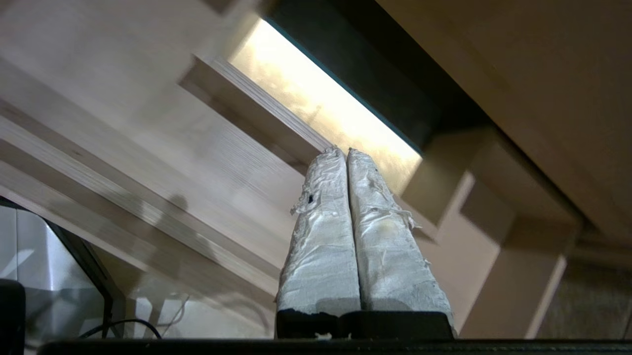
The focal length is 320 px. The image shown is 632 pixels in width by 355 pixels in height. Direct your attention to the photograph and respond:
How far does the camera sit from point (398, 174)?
57.1 centimetres

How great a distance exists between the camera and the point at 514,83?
353 mm

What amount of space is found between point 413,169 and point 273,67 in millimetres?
294

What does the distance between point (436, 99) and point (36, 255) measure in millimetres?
660

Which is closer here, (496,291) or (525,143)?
(525,143)

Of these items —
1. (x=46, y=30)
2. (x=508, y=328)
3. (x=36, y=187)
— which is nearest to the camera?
(x=36, y=187)

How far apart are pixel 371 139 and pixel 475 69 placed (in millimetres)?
222

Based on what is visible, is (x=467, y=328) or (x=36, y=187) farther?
(x=467, y=328)

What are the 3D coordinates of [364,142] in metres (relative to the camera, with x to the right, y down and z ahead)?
(0.082, -0.063, 0.561)

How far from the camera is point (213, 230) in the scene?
43.8 cm

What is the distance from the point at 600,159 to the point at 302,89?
1.349 feet

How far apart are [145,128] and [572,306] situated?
76.3 cm

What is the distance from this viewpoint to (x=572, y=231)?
54.2 cm

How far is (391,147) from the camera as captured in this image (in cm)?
57.6

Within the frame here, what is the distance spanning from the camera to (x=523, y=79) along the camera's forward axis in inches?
13.44

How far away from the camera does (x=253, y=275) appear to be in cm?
35.6

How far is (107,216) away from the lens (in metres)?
0.276

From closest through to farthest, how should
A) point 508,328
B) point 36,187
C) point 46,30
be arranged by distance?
point 36,187 → point 46,30 → point 508,328

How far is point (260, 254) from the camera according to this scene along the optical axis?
468mm

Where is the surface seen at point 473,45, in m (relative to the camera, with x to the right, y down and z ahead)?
(0.167, -0.142, 0.338)

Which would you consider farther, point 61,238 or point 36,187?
point 61,238

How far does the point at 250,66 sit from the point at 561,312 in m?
0.699

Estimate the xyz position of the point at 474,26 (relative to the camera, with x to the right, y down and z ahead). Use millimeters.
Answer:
(157, -152, 318)
